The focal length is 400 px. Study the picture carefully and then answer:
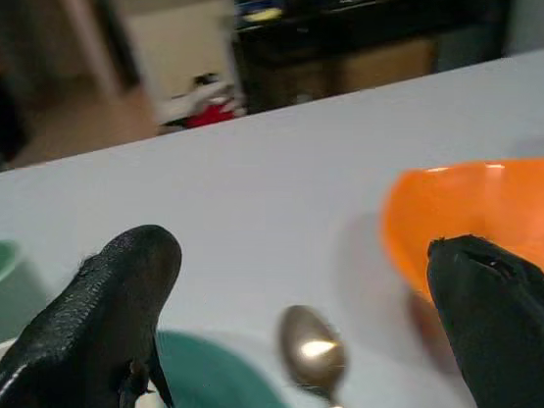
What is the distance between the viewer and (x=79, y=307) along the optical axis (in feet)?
0.207

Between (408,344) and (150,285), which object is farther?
(408,344)

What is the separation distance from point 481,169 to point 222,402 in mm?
256

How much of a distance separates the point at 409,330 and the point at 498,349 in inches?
8.49

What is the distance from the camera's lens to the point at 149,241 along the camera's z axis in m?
0.086

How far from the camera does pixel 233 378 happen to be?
0.223 m

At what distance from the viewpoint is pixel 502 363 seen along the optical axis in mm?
71

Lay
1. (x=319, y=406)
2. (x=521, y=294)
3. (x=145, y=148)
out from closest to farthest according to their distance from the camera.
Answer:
(x=521, y=294), (x=319, y=406), (x=145, y=148)

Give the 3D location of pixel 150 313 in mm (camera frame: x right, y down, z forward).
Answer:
(-25, 22, 80)

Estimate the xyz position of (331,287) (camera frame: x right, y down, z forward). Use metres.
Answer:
(0.048, 0.068, 0.320)

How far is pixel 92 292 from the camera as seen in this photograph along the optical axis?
67 mm

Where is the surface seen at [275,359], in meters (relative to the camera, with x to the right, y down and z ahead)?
(0.002, 0.105, 0.267)

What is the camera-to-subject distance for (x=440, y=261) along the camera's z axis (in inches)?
3.76

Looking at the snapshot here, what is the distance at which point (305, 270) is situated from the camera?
1.126 feet

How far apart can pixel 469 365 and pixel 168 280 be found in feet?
0.218

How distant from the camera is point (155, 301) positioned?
83mm

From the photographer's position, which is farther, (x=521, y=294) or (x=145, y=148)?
(x=145, y=148)

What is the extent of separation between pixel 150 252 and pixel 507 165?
308 mm

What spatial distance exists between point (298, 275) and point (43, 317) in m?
0.287

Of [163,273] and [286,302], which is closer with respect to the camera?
[163,273]

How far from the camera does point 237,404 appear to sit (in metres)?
0.212

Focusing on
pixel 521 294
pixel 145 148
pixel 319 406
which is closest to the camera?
pixel 521 294
